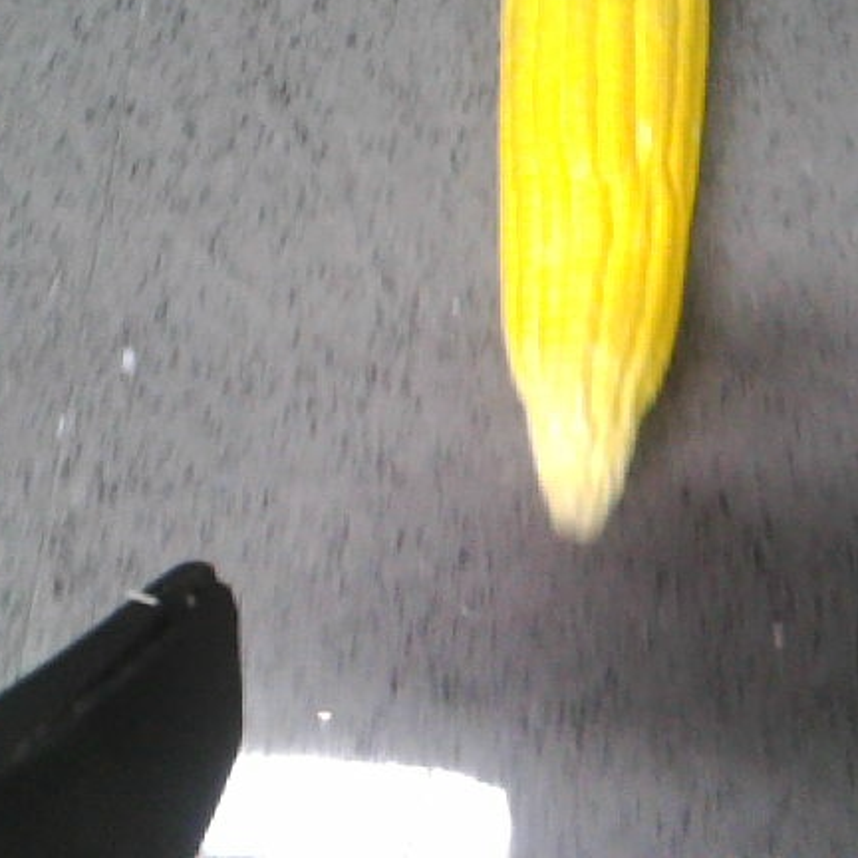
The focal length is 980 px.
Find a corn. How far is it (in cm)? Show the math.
Position in the image: (604, 18)
Endpoints: (500, 216), (689, 224)
Apparent span = √((689 − 500)² + (224 − 216)²) = 189 px
Actual span ≈ 4.3 cm
Distance = focal length × actual span / apparent span = 980 × 4.3 / 189 = 22.3 cm
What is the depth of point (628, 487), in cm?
23.9
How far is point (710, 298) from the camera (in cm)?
25.1
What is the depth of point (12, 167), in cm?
26.2
